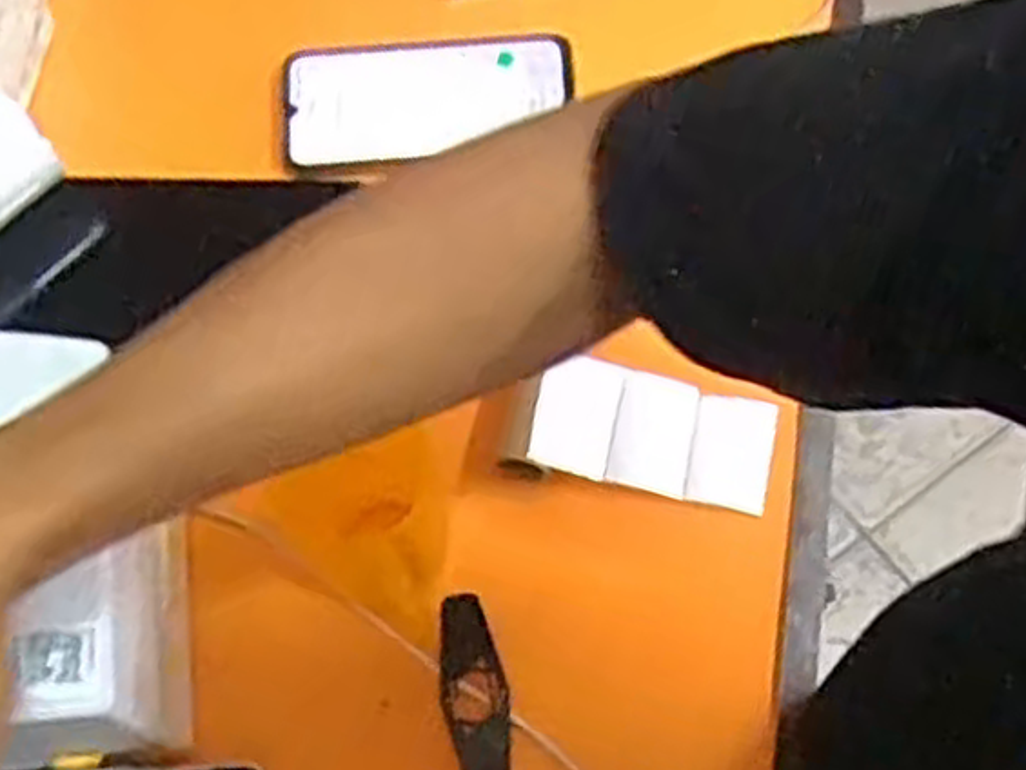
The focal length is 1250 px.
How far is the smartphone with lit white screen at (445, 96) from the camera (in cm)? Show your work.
Edge pixels: (281, 116), (574, 93)
True size ≈ 17.4 cm
Apparent size = √((574 - 281)² + (116 - 93)²) = 294 px
Distance from the camera = focal length · true size / apparent size = 1250 · 17.4 / 294 = 74.0 cm
